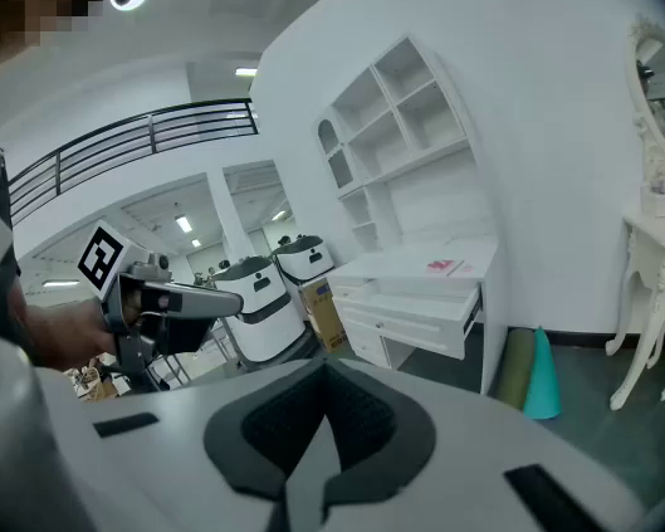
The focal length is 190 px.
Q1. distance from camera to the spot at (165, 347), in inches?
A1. 6.6

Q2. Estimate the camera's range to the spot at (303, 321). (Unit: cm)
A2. 185.7

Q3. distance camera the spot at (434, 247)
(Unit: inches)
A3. 42.3

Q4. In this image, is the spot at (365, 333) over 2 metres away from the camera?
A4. No

